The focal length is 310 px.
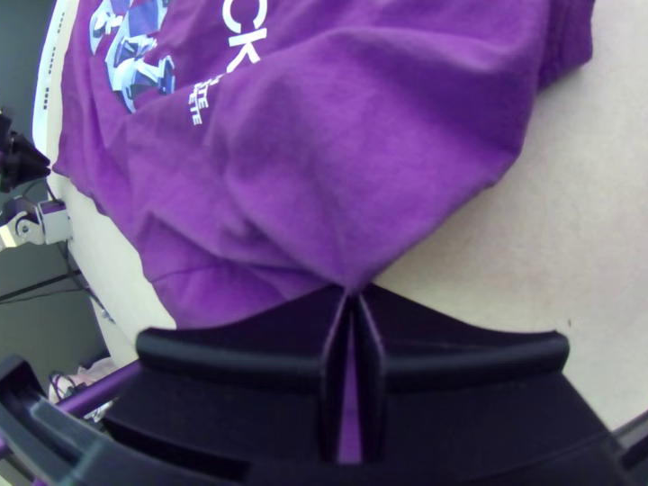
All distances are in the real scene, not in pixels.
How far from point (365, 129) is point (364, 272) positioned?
4.2cm

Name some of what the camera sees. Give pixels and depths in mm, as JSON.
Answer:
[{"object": "shirt", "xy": [327, 134], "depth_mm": 88}]

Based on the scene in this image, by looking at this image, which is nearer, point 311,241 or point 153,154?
point 311,241

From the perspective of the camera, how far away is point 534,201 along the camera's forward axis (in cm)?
9.2

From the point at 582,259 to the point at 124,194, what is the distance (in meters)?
0.279

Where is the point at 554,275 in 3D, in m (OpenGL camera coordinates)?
(0.088, -0.016, -0.095)

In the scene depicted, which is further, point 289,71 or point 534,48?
point 289,71

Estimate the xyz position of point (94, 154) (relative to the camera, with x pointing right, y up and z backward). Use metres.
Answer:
(-0.203, 0.068, -0.206)

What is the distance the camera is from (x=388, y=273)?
0.130 meters

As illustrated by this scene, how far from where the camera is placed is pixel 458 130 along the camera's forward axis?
0.080 meters

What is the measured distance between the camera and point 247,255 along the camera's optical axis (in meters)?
0.130

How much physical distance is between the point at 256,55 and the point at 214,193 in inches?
2.61

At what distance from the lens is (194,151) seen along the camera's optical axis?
0.459 feet

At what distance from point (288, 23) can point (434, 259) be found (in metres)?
0.115

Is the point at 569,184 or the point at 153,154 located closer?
the point at 569,184

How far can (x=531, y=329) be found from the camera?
0.344 feet

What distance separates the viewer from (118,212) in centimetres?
19.6

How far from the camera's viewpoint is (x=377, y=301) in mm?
76
